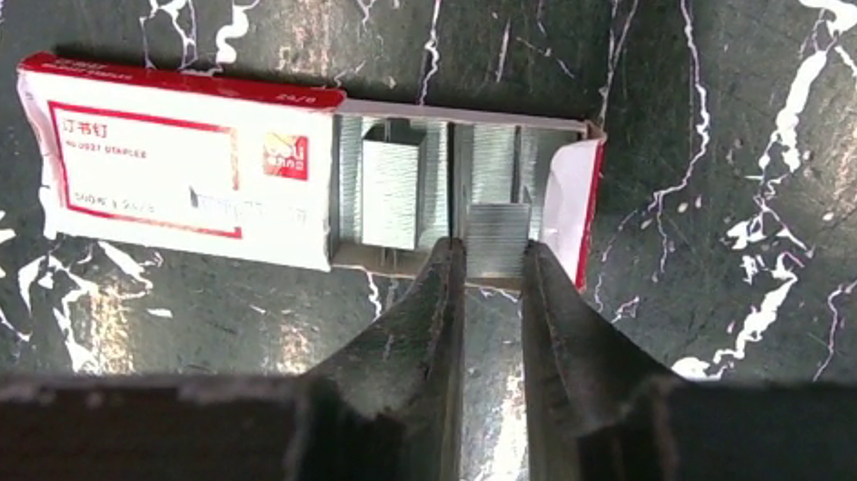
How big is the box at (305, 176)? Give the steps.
Physical span ≈ 11.9 cm
Opposite edges: (38, 143), (592, 212)
Span in pixels = √((592 - 38)² + (212 - 143)²) = 558 px
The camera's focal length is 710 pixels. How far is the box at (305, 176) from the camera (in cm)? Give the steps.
Depth = focal length × physical span / span in pixels = 710 × 11.9 / 558 = 15.1 cm
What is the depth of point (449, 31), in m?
0.146
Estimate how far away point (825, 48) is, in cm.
14.1
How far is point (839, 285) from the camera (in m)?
0.162
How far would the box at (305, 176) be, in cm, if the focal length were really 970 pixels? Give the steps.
Depth = focal length × physical span / span in pixels = 970 × 11.9 / 558 = 20.7 cm
